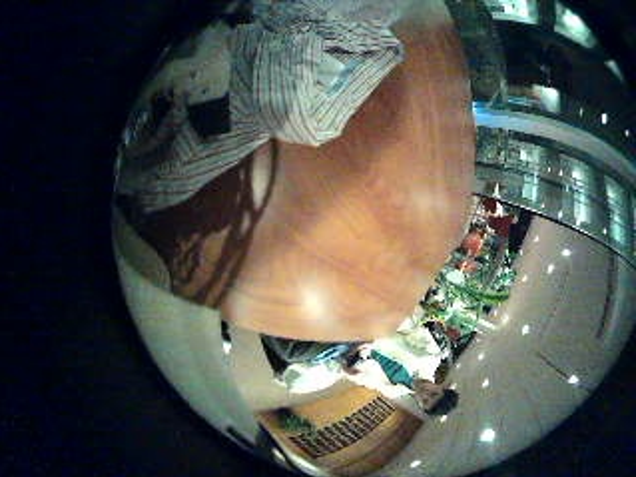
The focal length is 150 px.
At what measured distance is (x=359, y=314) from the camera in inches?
9.92

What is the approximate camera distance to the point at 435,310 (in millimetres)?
716

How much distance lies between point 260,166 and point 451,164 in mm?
331

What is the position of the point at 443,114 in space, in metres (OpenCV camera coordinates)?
(0.184, -0.201, 0.127)

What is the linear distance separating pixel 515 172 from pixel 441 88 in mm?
1071

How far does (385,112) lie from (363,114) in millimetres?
30

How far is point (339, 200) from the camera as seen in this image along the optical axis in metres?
0.137

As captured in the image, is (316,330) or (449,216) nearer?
(316,330)

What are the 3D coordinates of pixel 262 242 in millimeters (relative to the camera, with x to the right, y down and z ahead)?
(-46, 4, 127)

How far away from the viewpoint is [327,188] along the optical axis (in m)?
0.127

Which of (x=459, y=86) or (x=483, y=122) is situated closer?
(x=459, y=86)

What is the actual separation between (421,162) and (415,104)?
8.3 cm

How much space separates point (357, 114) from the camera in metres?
0.101

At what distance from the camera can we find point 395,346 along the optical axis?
25.55 inches

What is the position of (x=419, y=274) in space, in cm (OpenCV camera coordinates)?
(24.6, 10.3, 31.9)

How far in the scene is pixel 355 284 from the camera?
0.205m

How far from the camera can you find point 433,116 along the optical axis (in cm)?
12.4

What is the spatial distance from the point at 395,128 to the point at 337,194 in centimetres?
10.0

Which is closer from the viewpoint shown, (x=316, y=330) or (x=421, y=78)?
(x=421, y=78)

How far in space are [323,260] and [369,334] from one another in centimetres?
28.3

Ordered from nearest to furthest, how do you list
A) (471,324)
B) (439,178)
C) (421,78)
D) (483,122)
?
(421,78) < (439,178) < (483,122) < (471,324)

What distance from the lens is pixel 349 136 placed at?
11.0 centimetres

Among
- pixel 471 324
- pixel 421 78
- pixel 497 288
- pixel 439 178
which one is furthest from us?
pixel 471 324
